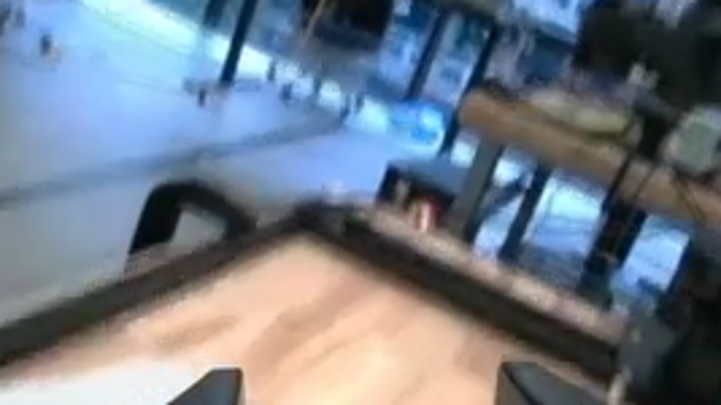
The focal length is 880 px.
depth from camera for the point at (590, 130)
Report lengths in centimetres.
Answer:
The point at (590, 130) sits about 217 cm away.
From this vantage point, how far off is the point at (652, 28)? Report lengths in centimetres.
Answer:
About 56 cm from the camera.
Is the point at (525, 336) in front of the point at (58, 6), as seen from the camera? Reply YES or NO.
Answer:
YES
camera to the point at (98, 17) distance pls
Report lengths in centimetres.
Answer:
Approximately 541 cm.
